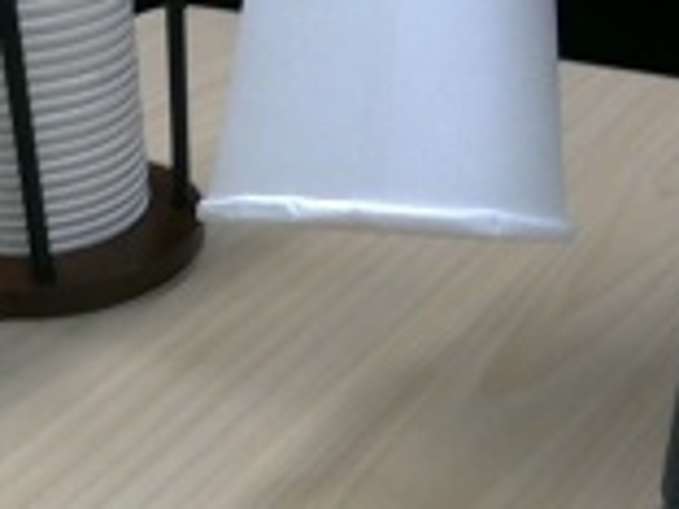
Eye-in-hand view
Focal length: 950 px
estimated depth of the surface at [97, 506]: 220 mm
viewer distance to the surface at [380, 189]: 168 mm
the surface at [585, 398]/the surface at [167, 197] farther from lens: the surface at [167, 197]
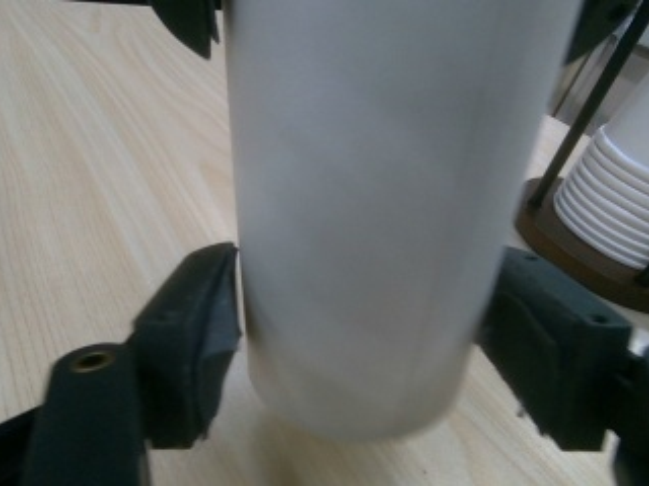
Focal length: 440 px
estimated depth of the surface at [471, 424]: 144 mm
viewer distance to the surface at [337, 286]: 66 mm
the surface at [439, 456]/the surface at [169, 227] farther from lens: the surface at [169, 227]
